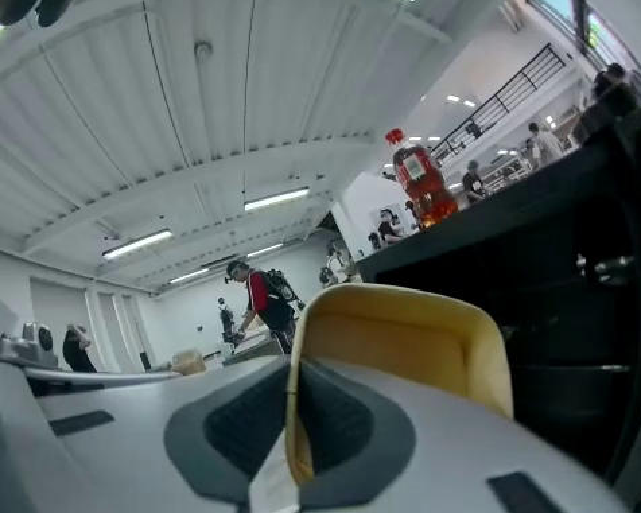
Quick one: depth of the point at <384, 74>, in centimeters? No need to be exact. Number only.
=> 198
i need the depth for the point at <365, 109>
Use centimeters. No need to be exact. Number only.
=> 252
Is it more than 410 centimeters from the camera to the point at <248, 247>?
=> Yes.
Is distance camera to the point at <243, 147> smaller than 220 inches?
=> Yes.
